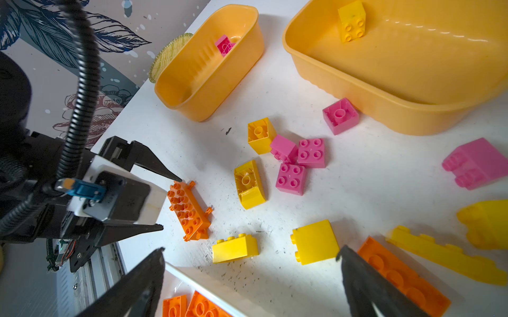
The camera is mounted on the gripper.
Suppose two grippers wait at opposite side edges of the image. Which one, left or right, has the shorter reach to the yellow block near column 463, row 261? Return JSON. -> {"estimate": "right"}
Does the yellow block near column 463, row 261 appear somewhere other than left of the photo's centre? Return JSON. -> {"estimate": "yes"}
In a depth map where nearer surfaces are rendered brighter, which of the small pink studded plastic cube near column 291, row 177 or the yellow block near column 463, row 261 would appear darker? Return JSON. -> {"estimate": "the small pink studded plastic cube"}
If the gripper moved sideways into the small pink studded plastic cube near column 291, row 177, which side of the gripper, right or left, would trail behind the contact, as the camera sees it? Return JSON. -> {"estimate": "left"}
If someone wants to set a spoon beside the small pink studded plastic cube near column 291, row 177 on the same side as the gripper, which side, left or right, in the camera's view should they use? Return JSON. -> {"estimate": "left"}
